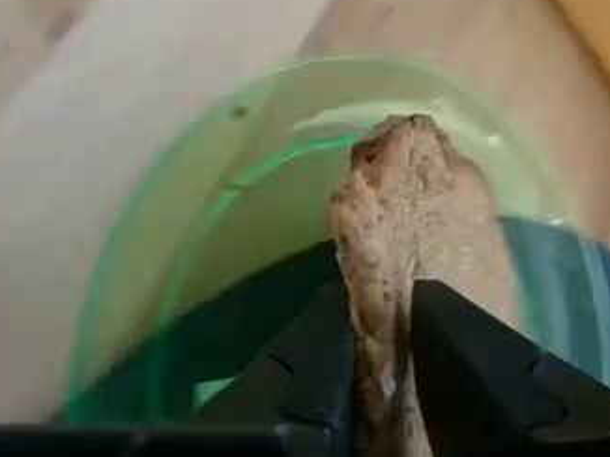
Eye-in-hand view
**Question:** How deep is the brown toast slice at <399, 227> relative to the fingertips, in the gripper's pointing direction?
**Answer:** 0.6 centimeters in the pointing direction.

